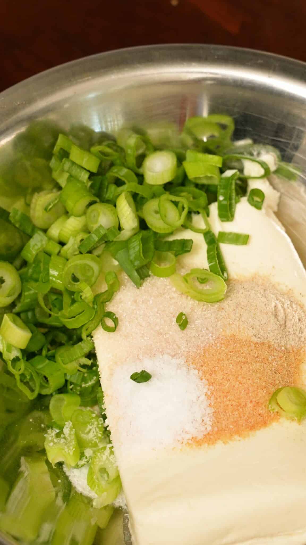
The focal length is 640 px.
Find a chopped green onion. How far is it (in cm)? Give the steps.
Position in the image: (104, 475)
Opposite edges: (102, 447), (106, 503)
Size in the image = sqrt((106 - 102)^2 + (503 - 447)^2) = 56 px
Actual size ≈ 1.9 cm
Depth = focal length * actual size / size in the image = 640 * 1.9 / 56 = 21.7 cm
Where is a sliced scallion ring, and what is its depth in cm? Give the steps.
Position in the image: (201, 280)
Opposite edges: (170, 278), (225, 291)
Size in the image = sqrt((225 - 170)^2 + (291 - 278)^2) = 57 px
Actual size ≈ 2.0 cm
Depth = focal length * actual size / size in the image = 640 * 2.0 / 57 = 22.5 cm
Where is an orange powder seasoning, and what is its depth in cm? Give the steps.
Position in the image: (244, 383)
Opposite edges: (199, 444), (271, 344)
Size in the image = sqrt((271 - 199)^2 + (444 - 344)^2) = 123 px
Actual size ≈ 4.0 cm
Depth = focal length * actual size / size in the image = 640 * 4.0 / 123 = 20.8 cm
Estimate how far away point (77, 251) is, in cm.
22.9
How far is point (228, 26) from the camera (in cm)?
29.6
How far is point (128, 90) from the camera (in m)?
0.23
